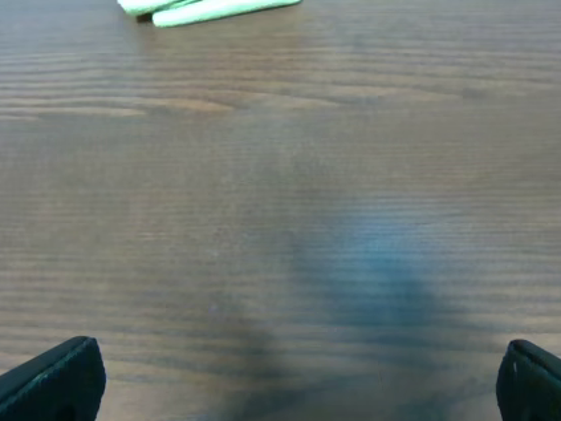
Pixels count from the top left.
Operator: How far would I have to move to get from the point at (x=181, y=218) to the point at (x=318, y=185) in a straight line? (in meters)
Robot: 0.084 meters
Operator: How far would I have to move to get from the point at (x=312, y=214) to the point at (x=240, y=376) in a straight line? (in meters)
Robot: 0.096 meters
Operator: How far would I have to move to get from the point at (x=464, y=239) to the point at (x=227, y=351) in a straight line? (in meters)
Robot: 0.139 meters
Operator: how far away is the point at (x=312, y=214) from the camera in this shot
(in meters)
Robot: 0.249 meters
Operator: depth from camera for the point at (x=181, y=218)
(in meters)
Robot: 0.253 meters
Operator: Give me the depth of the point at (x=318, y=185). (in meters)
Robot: 0.261 meters
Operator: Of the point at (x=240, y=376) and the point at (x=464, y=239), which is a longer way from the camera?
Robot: the point at (x=464, y=239)
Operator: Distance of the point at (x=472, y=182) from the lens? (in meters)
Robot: 0.256 meters
